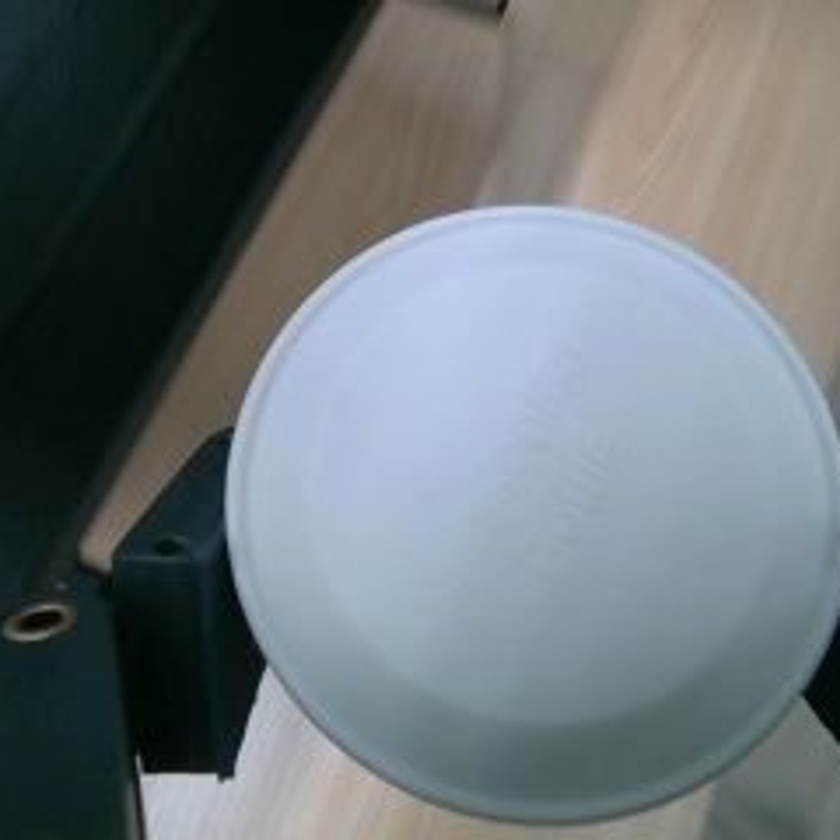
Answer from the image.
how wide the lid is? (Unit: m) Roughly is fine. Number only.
0.07

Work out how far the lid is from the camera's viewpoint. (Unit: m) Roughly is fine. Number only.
0.08

